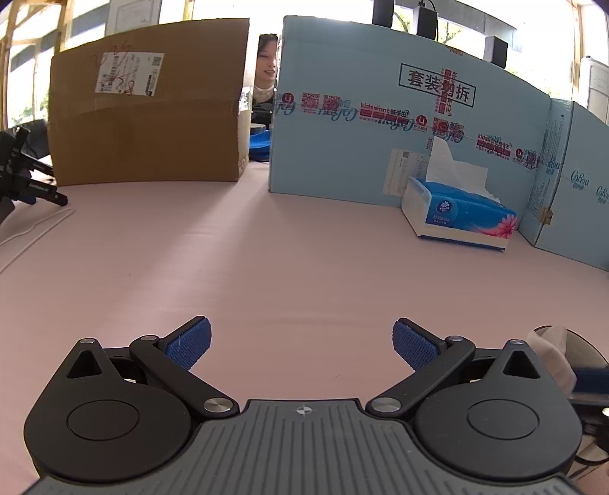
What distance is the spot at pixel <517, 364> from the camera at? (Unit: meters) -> 0.073 m.
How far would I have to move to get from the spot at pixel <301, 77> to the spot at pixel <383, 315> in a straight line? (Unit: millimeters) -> 334 mm.
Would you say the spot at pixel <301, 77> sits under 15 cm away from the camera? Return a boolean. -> False
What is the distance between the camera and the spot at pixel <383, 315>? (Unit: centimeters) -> 22.7 cm.
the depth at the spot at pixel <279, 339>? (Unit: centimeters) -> 19.5 cm.
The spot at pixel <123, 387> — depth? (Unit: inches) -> 2.3 in.
